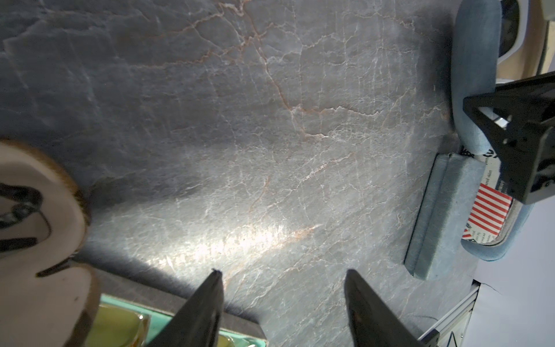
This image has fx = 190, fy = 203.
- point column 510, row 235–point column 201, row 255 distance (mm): 441
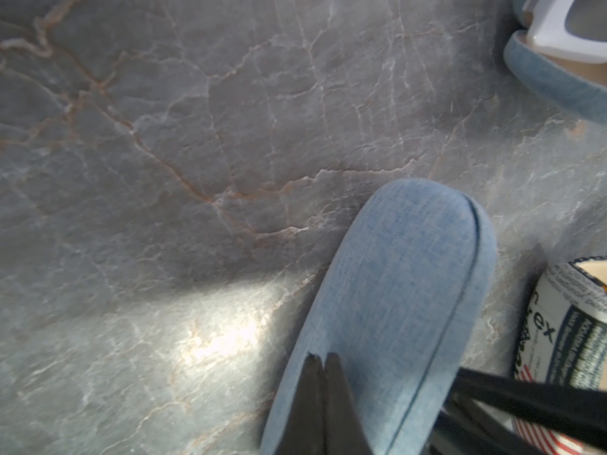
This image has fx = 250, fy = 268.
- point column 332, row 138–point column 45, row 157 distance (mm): 102
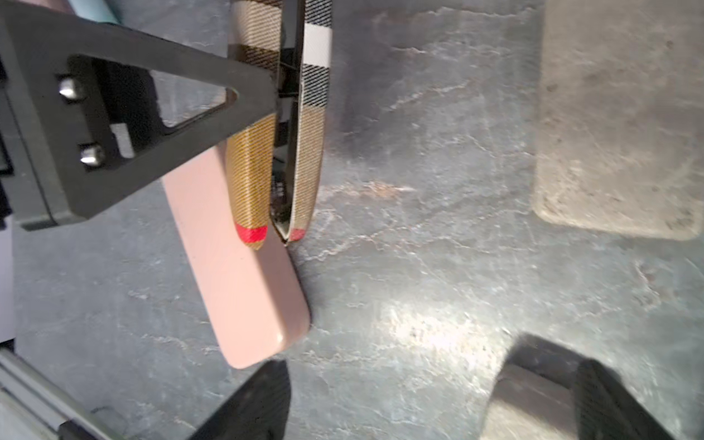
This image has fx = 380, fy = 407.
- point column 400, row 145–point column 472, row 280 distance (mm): 89
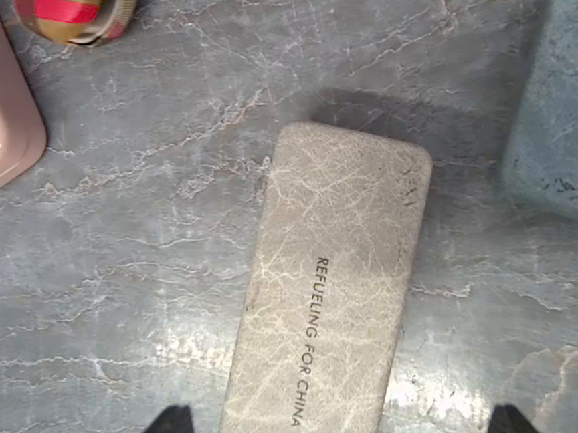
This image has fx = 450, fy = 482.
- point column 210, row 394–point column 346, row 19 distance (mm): 190
